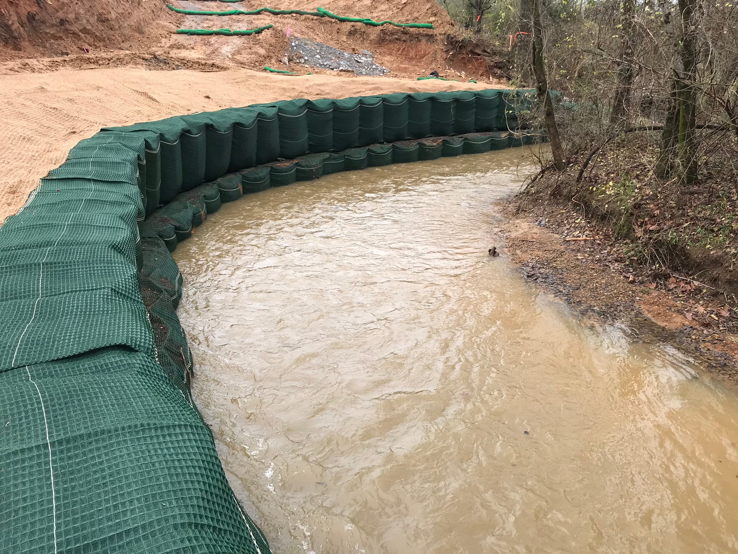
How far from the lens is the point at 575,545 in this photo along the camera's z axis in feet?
9.00

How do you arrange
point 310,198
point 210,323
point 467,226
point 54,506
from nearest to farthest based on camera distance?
point 54,506 → point 210,323 → point 467,226 → point 310,198

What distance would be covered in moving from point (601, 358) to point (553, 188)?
4.00 meters

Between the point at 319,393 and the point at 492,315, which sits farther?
the point at 492,315

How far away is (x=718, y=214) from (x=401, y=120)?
7.00 meters

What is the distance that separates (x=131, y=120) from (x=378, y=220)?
14.0ft

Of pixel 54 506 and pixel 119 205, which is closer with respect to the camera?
pixel 54 506

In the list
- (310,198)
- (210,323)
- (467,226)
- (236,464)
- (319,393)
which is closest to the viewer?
(236,464)

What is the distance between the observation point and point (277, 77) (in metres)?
13.1

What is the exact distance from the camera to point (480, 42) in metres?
19.3

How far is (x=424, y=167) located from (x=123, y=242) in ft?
25.9

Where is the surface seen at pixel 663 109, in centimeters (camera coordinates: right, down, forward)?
(363, -206, 618)

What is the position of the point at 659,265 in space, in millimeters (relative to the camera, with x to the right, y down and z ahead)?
(3052, -115, 5266)

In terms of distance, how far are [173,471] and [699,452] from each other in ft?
10.9

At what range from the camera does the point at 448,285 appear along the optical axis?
5.54 m

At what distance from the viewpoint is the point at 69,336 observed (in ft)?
7.77

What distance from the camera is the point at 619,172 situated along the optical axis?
6719mm

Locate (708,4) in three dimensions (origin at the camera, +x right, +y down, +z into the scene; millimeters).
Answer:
(3447, -2770, 5102)

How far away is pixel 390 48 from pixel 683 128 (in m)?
14.9

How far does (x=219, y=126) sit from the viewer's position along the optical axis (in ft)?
26.1

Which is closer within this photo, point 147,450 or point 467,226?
point 147,450

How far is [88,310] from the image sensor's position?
2.65 metres

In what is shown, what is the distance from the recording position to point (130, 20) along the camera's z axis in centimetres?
1452
